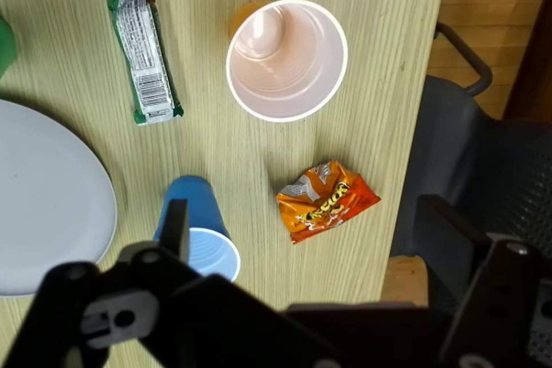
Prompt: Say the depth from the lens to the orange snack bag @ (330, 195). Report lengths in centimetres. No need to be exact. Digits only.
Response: 47

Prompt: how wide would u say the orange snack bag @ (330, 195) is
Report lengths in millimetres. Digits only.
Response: 106

